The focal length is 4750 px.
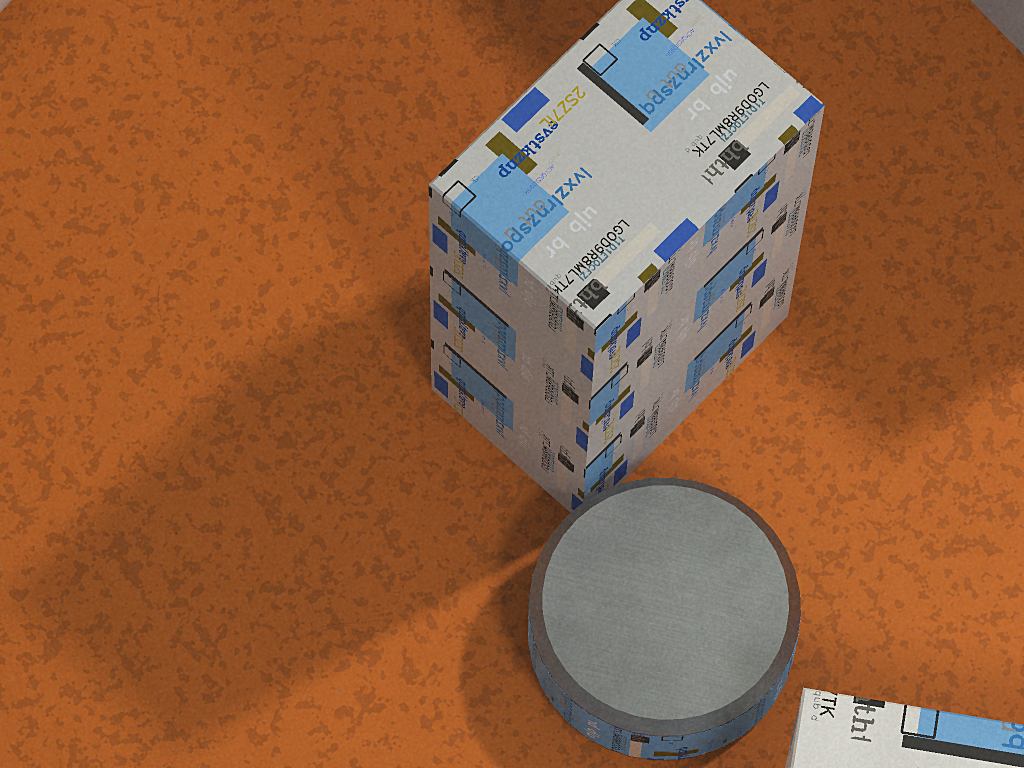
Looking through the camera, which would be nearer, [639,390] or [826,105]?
[639,390]

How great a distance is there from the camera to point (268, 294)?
1.552m

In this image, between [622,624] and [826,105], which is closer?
[622,624]

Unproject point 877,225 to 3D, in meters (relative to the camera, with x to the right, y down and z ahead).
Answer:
(0.120, -0.052, 1.563)

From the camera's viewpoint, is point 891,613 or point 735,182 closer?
point 735,182

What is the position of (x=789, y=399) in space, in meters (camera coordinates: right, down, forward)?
(0.090, 0.005, 1.541)

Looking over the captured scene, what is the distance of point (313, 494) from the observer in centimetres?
152.7

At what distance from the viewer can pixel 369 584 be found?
1.516 metres

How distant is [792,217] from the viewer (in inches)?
57.49

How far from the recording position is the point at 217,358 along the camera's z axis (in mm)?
1543

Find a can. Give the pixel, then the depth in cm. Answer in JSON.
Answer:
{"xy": [663, 618], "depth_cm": 147.6}

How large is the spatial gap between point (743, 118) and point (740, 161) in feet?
0.045

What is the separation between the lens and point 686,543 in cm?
148.5

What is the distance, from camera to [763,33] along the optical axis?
158.7 centimetres

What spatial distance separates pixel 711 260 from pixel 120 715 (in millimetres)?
246

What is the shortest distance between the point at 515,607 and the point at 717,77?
0.209 m

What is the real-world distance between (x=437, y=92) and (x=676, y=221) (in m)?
0.217

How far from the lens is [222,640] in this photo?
1509mm
